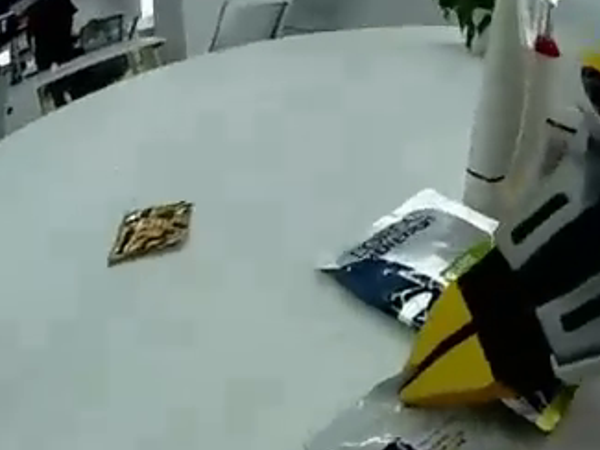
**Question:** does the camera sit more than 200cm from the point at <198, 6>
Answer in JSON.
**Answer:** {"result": true}

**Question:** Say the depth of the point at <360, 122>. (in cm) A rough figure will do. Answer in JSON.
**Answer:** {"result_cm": 43}

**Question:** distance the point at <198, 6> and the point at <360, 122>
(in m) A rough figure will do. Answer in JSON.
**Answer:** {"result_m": 2.58}

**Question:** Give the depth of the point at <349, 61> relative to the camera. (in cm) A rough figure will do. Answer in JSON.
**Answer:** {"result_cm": 72}

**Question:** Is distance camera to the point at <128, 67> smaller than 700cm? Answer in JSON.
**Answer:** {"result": true}

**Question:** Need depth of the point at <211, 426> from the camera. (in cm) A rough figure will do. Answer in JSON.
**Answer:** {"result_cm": 15}

